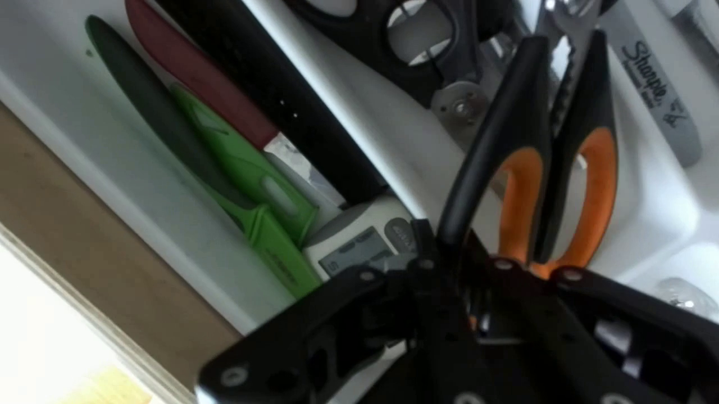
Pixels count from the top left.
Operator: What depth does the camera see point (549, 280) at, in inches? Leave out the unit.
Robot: 4.7
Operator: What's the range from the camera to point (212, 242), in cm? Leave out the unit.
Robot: 19.4
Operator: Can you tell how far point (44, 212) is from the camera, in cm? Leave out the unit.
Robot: 14.5
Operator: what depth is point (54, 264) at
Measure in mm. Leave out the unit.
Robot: 135
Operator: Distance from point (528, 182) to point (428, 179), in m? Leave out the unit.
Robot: 0.058
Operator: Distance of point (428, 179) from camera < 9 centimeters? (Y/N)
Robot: N
